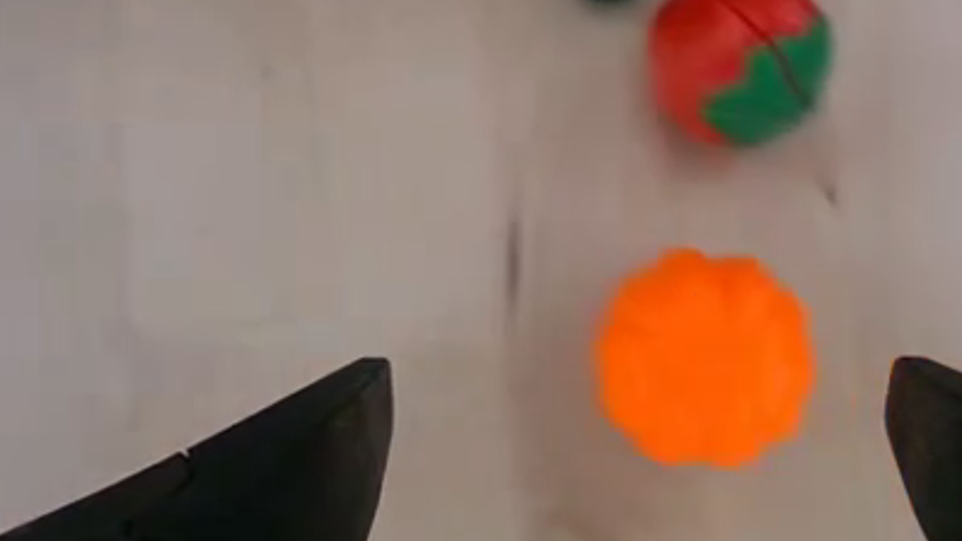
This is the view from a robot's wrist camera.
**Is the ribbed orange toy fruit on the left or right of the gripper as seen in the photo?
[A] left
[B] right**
B

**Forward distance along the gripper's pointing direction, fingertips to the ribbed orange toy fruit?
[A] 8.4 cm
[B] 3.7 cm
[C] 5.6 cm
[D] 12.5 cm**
C

